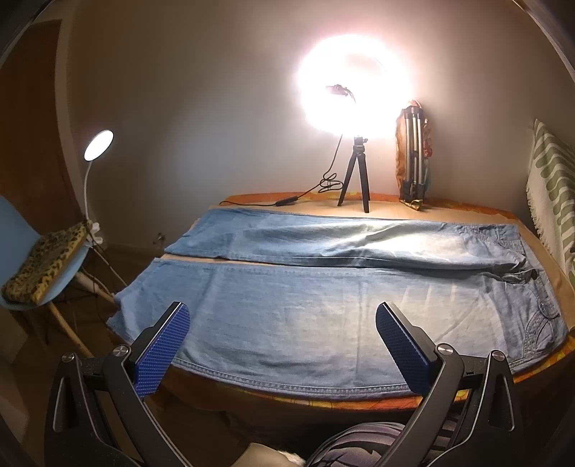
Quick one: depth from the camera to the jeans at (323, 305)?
It's roughly 32.2 centimeters from the lens.

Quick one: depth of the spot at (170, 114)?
It's roughly 67.4 centimeters from the lens.

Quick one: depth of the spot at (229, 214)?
It's roughly 64.6 centimeters from the lens.

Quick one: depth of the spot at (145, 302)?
It's roughly 36.1 centimeters from the lens.

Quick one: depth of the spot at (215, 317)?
It's roughly 32.2 centimeters from the lens.

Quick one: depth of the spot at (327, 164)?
It's roughly 66.1 centimeters from the lens.

